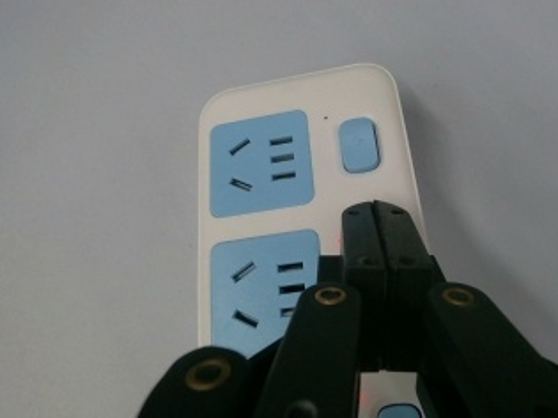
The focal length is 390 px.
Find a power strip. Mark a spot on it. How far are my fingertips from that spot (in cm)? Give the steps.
Where the fingertips would meet: pixel (362, 227), depth ~ 11.2 cm
Power strip: pixel (303, 146), depth ~ 12.5 cm
Forward = object depth - fingertip depth = 12.5 - 11.2 = 1.3 cm
Right of the fingertips ~ -1.8 cm
Down from the fingertips ~ -2.6 cm
Total distance = sqrt(forward**2 + right**2 + down**2) = sqrt(1.3**2 + (-1.8)**2 + (-2.6)**2) = 3.4 cm
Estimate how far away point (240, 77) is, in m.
0.175
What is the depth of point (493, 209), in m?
0.136
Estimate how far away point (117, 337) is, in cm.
14.8
